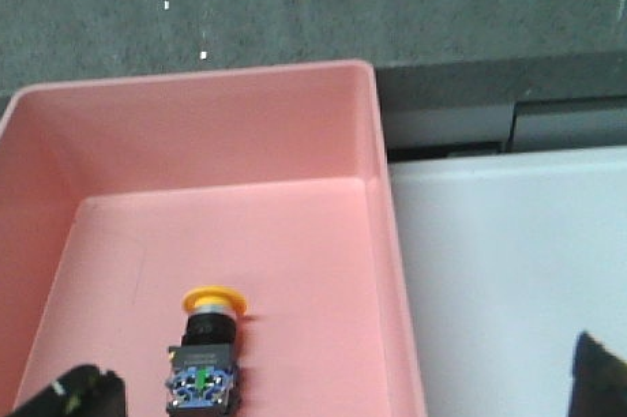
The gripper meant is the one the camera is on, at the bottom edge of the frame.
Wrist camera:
1. how far left or right do the fingers have to go to be in line with the pink bin near [121, 192]
(in cm) Number only. Count right as positive.
-16.2
2. Project the fingertip-to-pink bin near [121, 192] vector onto the approach axis: how long is it, in cm? Number only.
38.5
